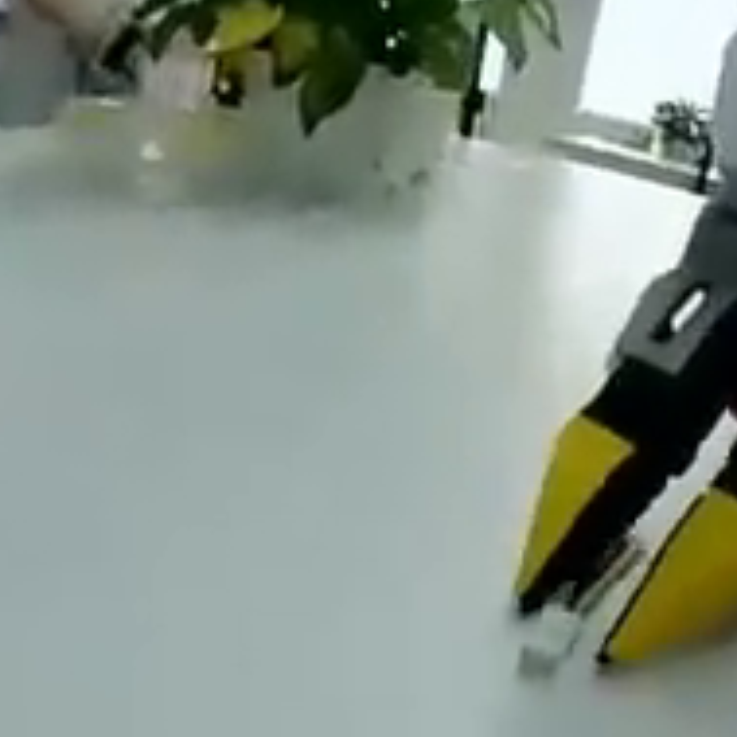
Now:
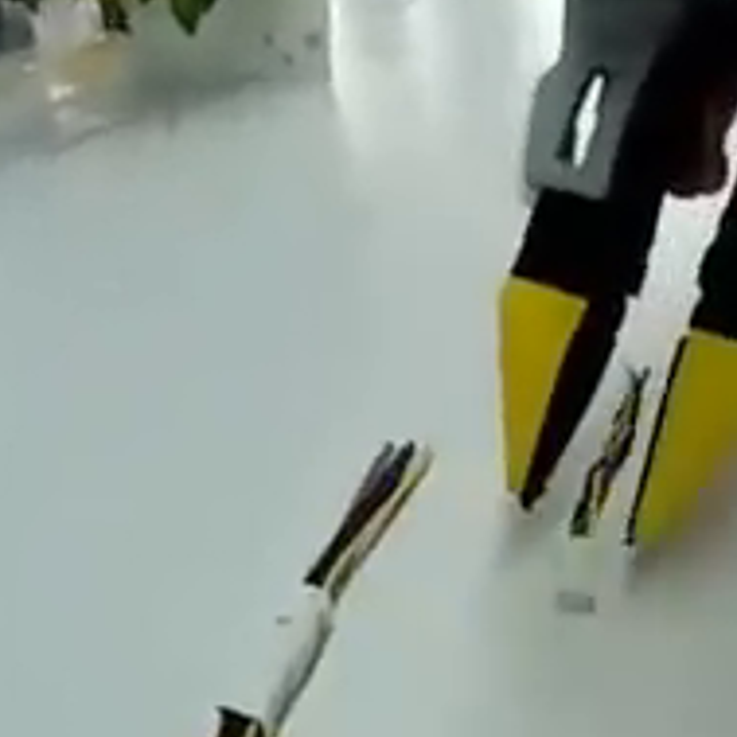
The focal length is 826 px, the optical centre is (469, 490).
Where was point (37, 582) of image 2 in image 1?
[123, 658]
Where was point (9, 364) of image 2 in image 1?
[92, 401]
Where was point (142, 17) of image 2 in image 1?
[265, 102]
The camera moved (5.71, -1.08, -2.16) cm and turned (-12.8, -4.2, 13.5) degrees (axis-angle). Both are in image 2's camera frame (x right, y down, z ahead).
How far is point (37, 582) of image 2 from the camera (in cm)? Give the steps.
Same point in image 1: (123, 658)
Lens distortion: too large to triangulate
Depth by eye: about 19.2 cm
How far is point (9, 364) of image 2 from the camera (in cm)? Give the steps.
Same point in image 1: (92, 401)
Lens distortion: too large to triangulate
Depth by eye: about 28.2 cm
